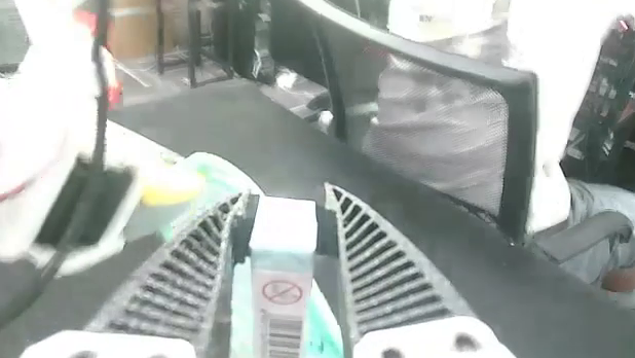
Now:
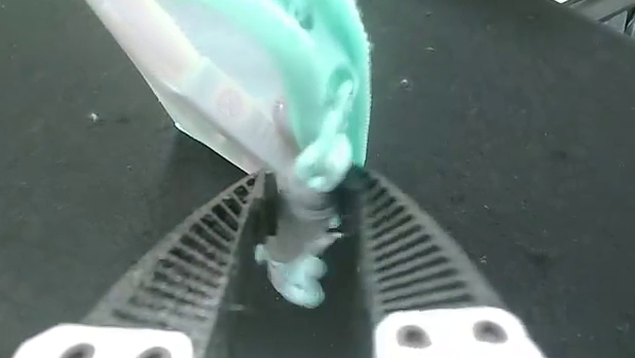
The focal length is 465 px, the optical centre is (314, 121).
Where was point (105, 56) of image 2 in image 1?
hidden
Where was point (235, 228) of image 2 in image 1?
on the gripper
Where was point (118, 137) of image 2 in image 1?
hidden
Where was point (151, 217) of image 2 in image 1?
out of view
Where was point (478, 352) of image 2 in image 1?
on the gripper
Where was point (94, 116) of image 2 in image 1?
hidden
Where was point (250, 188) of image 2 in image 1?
on the gripper
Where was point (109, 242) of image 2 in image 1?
out of view
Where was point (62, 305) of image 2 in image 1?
out of view
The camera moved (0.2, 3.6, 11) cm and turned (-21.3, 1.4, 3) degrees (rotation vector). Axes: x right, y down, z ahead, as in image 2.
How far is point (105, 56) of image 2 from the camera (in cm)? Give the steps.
In image 1: hidden, so can't triangulate
Estimated depth ≈ 33.7 cm
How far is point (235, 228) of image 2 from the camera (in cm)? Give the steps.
In image 1: it moves with the camera, so can't triangulate
Estimated depth ≈ 11.1 cm
